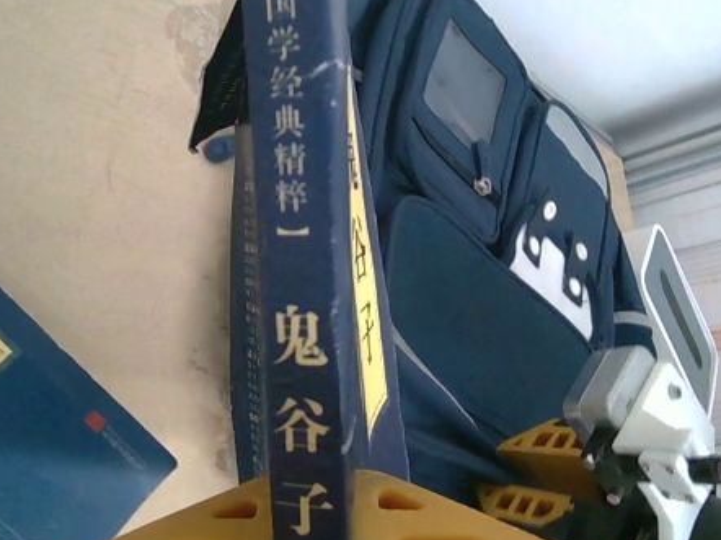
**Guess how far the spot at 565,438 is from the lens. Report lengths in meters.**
0.317 m.

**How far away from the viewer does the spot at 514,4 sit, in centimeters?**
62.0 cm.

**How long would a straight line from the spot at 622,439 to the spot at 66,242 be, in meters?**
0.237 m.

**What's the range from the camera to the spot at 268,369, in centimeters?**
6.6 cm.

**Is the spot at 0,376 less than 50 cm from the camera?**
Yes.

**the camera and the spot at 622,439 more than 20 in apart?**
No.

